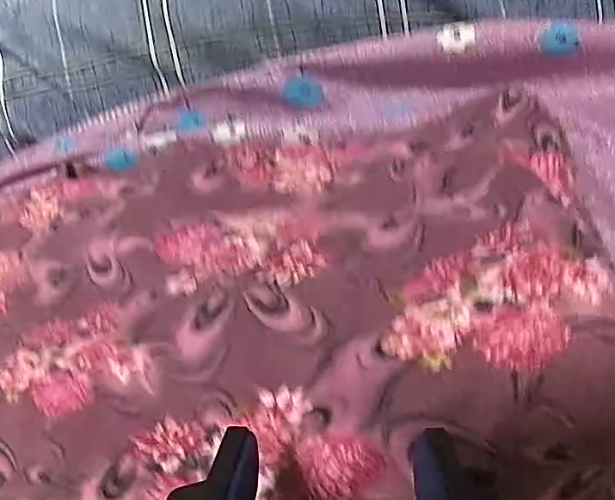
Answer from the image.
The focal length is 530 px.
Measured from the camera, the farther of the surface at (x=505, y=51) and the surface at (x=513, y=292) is the surface at (x=505, y=51).
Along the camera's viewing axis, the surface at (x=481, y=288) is 0.147 metres out.
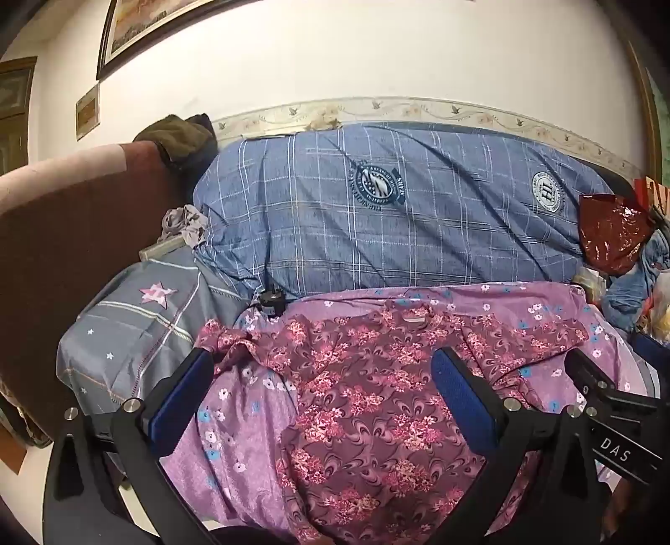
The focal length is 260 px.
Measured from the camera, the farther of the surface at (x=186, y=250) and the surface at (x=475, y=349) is the surface at (x=186, y=250).
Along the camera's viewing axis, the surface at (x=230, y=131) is 0.832 metres out.
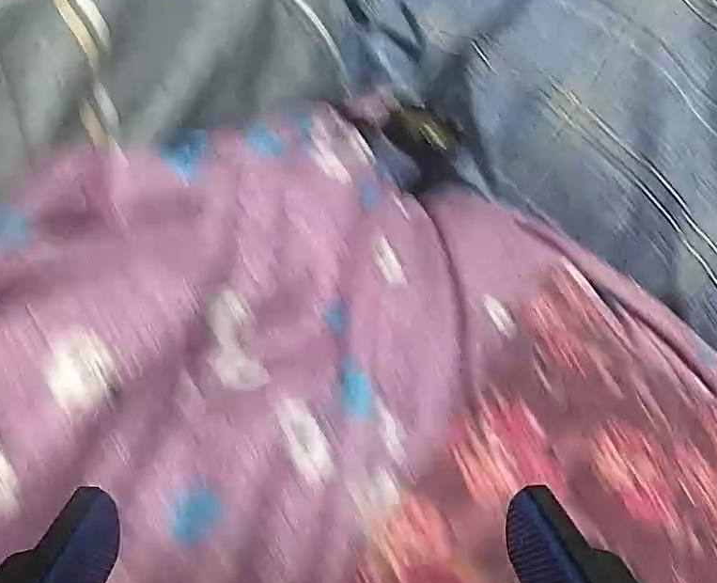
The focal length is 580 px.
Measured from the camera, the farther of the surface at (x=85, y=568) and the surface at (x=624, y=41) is the surface at (x=624, y=41).
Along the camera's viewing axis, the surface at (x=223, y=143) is 0.257 metres out.
